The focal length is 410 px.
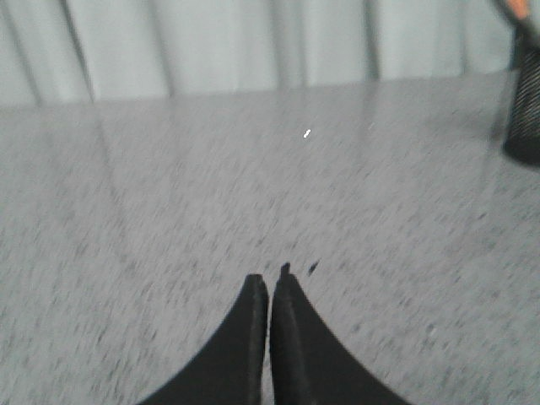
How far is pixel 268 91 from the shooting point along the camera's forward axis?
0.586 metres

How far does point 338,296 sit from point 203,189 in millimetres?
154

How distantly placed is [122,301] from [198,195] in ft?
0.379

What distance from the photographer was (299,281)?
0.227m

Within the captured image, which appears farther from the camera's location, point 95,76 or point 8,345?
point 95,76

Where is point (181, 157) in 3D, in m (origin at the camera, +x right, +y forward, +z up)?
(-0.083, 0.388, 0.027)

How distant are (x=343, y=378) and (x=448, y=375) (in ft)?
0.424

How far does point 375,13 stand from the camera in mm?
603

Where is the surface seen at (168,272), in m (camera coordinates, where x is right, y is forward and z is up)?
(-0.058, 0.239, -0.049)

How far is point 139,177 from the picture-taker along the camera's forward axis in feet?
1.159

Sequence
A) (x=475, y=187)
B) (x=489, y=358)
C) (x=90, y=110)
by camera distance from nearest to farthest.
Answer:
(x=489, y=358) < (x=475, y=187) < (x=90, y=110)

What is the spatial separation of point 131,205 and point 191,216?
5.2 centimetres

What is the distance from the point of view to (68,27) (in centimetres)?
53.6

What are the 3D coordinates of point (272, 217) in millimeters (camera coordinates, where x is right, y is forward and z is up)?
(2, 286, -22)

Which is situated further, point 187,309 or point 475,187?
point 475,187

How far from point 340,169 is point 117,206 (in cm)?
18.0

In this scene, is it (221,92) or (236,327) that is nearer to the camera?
(236,327)

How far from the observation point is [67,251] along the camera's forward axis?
26.3 centimetres

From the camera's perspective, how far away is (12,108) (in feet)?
1.838

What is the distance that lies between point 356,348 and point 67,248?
0.187 meters

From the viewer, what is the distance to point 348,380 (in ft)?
0.222

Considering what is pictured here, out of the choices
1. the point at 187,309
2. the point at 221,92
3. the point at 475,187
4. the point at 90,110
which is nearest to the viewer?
the point at 187,309

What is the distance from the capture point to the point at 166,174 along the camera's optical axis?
14.08 inches
